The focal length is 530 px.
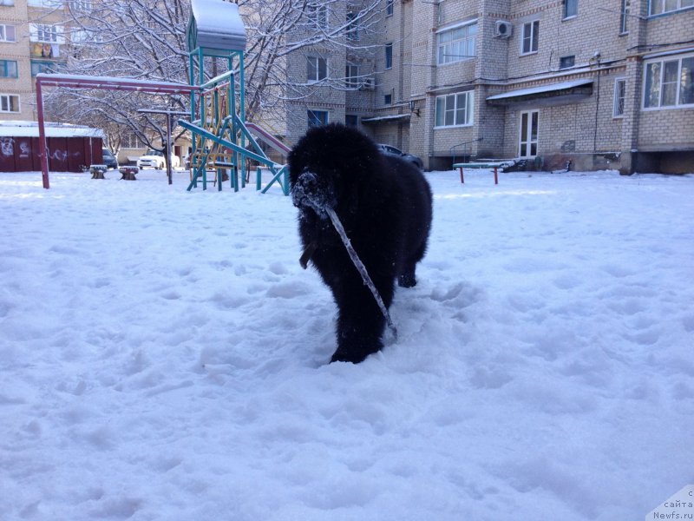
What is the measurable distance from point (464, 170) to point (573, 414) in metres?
22.5

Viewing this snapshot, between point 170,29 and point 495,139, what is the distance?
14.7 metres

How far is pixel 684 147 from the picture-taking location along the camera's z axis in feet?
54.3

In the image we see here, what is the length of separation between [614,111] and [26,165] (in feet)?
83.3

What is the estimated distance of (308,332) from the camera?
3.51 metres

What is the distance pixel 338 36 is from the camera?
16.7 metres

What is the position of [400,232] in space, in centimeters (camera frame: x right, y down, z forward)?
(32, -17, 318)

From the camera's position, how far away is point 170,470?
79.8 inches

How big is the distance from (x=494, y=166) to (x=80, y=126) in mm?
19499

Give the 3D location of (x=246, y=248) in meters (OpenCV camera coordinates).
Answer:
(-1.06, -0.12, 5.62)

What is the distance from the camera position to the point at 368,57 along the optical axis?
31219 millimetres

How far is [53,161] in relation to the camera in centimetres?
2597

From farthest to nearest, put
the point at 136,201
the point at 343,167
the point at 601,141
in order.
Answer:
the point at 601,141 > the point at 136,201 > the point at 343,167

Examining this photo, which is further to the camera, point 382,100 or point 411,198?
point 382,100

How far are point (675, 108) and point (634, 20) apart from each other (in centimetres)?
328

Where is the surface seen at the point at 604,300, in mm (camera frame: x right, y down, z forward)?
(1756, 269, 3645)

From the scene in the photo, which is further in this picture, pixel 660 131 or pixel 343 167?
pixel 660 131

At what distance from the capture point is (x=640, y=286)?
153 inches

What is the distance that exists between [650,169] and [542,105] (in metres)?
5.37

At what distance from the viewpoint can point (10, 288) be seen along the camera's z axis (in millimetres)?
4031

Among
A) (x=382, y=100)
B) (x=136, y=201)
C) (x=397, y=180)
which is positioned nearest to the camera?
(x=397, y=180)

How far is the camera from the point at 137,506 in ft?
6.04

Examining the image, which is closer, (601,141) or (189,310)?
(189,310)
